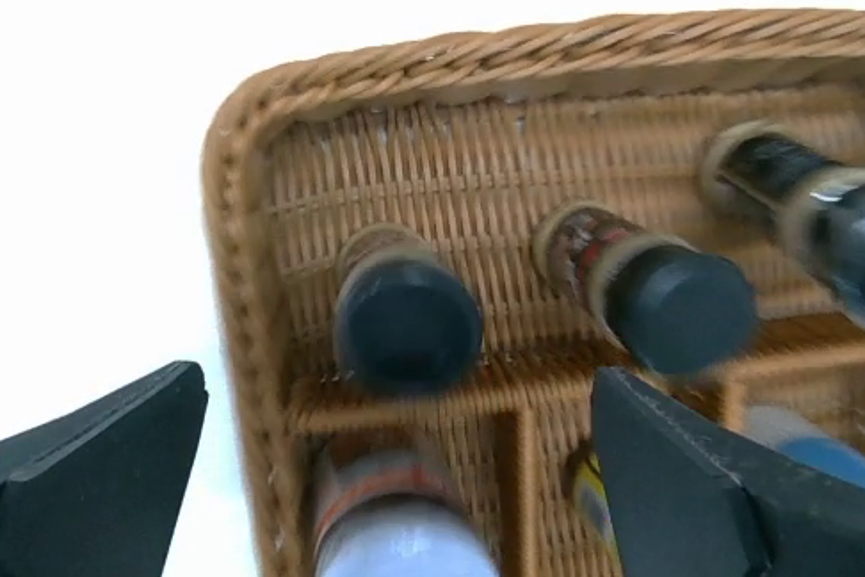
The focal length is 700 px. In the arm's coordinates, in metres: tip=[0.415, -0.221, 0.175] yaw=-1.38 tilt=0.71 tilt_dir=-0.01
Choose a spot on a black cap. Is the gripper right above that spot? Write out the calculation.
Black cap: pixel (679, 303)
Spot straight below the gripper: (374, 332)
Gap right in the picture ≈ 0.087 m
Gap up in the picture ≈ 0.007 m
Picture right, in the arm's axes = (cos(yaw), sin(yaw)) = (cos(-1.38), sin(-1.38)) = (0.190, -0.982)
Picture up, in the arm's axes = (-sin(yaw), cos(yaw)) = (0.982, 0.190)
Move = gap right · picture right + gap up · picture up = 0.087 · (0.190, -0.982) + 0.007 · (0.982, 0.190) = (0.023, -0.084) m
Target = tip + move = (0.415, -0.221) + (0.023, -0.084) = (0.438, -0.305) m
Length of the move = √(0.023² + (-0.084)²) = 0.087 m
Lined up (within 0.02 m)? 0.087 ≥ 0.02, so no
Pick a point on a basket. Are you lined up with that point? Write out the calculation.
Basket: pixel (454, 136)
Spot straight below the gripper: (374, 332)
Gap right in the picture ≈ 0.043 m
Gap up in the picture ≈ 0.057 m
Picture right, in the arm's axes = (cos(yaw), sin(yaw)) = (cos(-1.38), sin(-1.38)) = (0.190, -0.982)
Picture up, in the arm's axes = (-sin(yaw), cos(yaw)) = (0.982, 0.190)
Move = gap right · picture right + gap up · picture up = 0.043 · (0.190, -0.982) + 0.057 · (0.982, 0.190) = (0.064, -0.031) m
Target = tip + move = (0.415, -0.221) + (0.064, -0.031) = (0.479, -0.252) m
Length of the move = √(0.064² + (-0.031)²) = 0.071 m
Lined up (within 0.02 m)? 0.071 ≥ 0.02, so no
